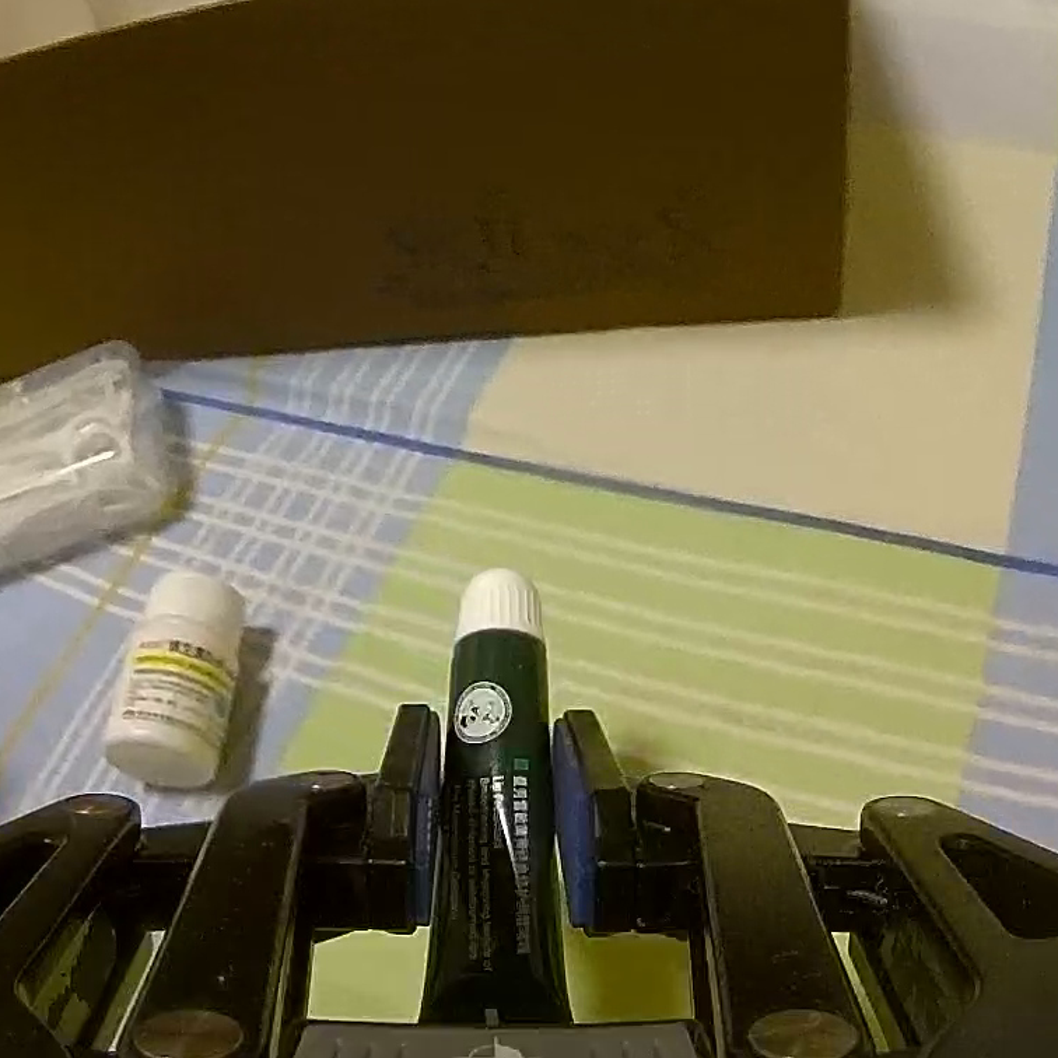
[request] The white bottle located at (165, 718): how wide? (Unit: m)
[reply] about 0.026 metres
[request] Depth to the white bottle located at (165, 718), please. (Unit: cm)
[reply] about 21.7 centimetres
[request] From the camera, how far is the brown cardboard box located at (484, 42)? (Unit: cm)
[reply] about 22.5 centimetres
